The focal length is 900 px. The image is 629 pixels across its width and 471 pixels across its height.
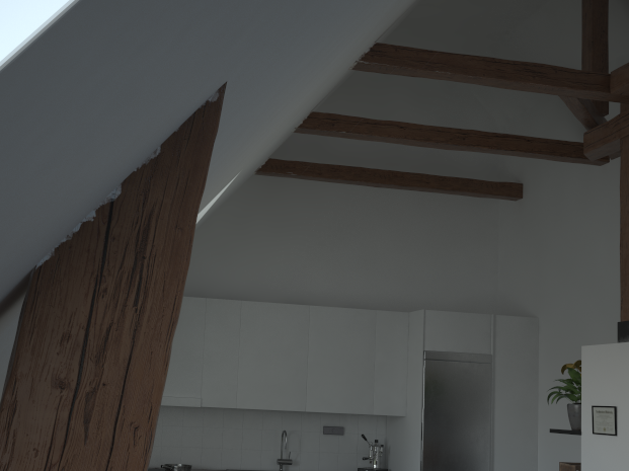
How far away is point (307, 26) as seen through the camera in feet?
3.90

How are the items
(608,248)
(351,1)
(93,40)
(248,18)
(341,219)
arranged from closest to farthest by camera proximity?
(93,40) → (248,18) → (351,1) → (608,248) → (341,219)

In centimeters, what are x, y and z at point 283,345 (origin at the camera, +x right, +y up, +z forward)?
(-27, -93, 757)

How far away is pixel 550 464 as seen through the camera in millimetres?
7537

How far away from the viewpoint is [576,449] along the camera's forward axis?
7200 mm

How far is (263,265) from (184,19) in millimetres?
7607

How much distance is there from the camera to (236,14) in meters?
0.66

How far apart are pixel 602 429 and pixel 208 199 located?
11.5ft

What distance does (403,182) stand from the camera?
321 inches

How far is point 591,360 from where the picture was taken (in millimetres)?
6021

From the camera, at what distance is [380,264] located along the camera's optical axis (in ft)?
27.7

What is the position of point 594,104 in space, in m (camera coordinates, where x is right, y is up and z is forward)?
(1.86, 0.87, 6.25)

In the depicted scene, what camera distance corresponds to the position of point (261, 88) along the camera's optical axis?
1377 mm

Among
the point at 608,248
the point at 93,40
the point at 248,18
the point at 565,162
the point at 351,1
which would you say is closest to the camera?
the point at 93,40

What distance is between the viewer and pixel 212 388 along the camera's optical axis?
7336 mm

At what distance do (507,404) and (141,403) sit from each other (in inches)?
285

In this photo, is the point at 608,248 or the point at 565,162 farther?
the point at 565,162

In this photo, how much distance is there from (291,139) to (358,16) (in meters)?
6.47

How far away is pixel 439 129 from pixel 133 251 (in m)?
6.11

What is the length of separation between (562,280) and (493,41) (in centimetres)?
219

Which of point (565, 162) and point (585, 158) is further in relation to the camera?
point (565, 162)

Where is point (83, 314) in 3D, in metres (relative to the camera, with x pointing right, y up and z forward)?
(-0.22, -0.08, 0.85)
